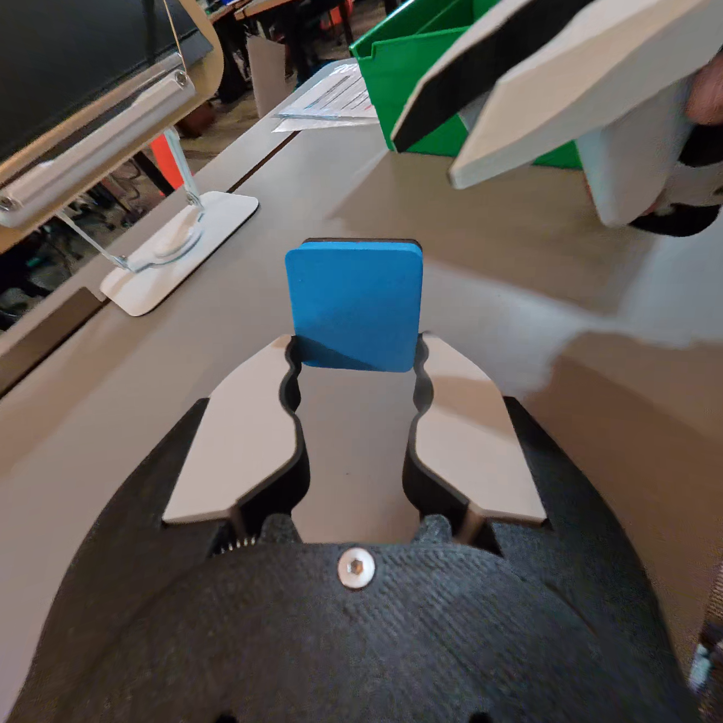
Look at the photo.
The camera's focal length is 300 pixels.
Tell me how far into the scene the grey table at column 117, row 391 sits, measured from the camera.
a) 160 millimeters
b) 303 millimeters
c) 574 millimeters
b)
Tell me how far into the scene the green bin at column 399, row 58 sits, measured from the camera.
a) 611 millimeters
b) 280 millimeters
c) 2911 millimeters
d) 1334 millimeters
b)
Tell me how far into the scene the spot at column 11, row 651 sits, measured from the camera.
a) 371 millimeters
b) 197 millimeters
b)
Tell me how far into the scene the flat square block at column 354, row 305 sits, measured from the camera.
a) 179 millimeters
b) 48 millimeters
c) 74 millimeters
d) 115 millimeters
d)
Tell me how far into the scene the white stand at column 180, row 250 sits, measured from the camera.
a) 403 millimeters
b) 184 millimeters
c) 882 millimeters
a)
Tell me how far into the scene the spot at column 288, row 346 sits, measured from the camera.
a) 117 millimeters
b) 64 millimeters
a)
